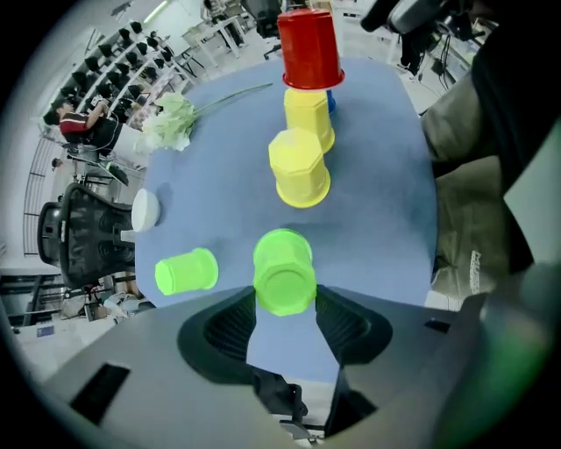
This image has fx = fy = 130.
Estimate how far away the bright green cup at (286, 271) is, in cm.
9.8
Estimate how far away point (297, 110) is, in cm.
11.4
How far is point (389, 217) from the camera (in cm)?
15.0
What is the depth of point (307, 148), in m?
0.101
